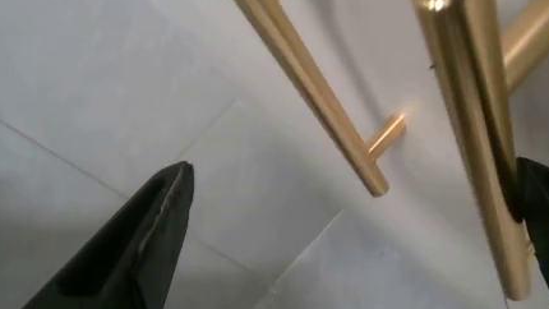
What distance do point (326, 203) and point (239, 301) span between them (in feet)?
0.861

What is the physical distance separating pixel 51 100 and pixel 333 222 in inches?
21.55

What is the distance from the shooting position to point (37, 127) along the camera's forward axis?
0.498 m

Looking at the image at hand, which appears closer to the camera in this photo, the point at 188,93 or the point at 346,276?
the point at 188,93

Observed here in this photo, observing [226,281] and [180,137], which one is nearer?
[180,137]

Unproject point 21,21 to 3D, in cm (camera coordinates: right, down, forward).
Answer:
(-24.2, -12.7, 44.0)

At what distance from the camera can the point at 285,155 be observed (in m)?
0.697

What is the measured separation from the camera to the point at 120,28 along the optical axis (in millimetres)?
483

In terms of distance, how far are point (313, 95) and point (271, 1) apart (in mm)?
35

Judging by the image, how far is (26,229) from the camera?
55.9 centimetres

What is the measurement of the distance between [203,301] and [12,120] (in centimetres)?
45.1

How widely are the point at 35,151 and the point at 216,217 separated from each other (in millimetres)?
276

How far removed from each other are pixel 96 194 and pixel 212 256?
0.780 ft

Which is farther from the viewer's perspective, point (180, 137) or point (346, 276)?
point (346, 276)

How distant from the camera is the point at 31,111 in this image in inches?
19.14

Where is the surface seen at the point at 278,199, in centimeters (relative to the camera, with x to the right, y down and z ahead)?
(1.0, 8.1, 74.1)

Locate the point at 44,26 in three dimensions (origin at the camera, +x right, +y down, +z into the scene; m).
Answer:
(-0.226, -0.126, 0.450)

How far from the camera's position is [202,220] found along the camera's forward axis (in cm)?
68.3

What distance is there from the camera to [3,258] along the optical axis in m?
0.565

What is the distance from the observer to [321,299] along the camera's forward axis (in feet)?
2.597

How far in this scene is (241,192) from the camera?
0.693m
